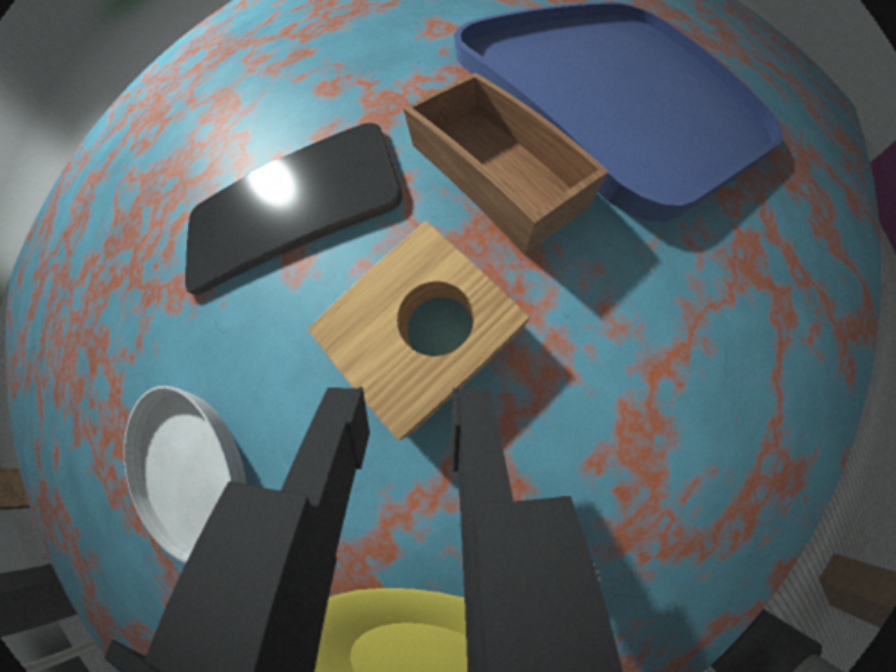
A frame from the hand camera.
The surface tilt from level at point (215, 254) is 0°.
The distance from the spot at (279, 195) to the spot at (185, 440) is 16 centimetres.
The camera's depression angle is 78°.
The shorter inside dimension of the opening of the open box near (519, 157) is 4 centimetres.
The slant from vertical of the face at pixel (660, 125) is 90°.
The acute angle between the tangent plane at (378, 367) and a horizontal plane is 0°.
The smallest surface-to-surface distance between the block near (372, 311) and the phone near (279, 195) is 3 centimetres.
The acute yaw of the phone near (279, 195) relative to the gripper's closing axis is 17°.
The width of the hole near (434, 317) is 3 centimetres.
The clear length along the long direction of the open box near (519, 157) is 9 centimetres.
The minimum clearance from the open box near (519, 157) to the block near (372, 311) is 3 centimetres.
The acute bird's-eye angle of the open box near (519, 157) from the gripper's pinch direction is 53°.
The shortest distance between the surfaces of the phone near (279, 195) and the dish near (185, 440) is 6 centimetres.
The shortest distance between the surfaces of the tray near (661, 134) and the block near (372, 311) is 9 centimetres.
